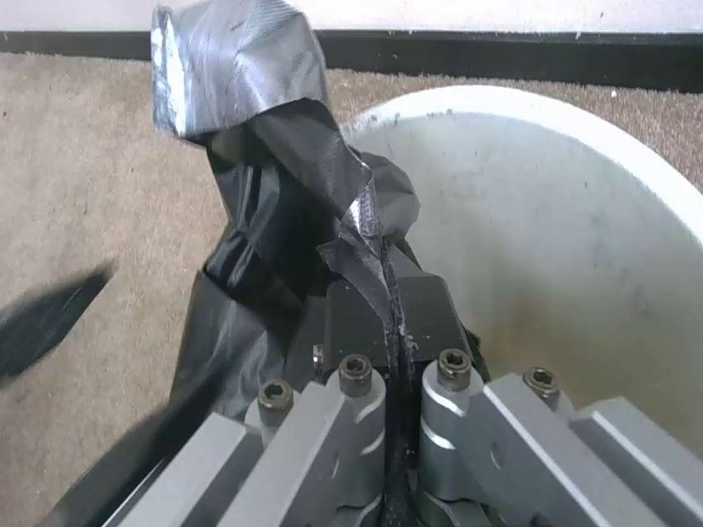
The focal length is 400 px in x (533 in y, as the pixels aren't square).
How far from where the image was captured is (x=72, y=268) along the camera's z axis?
0.70 metres

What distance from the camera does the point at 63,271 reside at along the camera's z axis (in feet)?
2.33

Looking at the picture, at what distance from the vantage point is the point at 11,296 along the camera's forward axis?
73.8 cm

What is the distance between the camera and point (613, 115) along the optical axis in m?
0.45
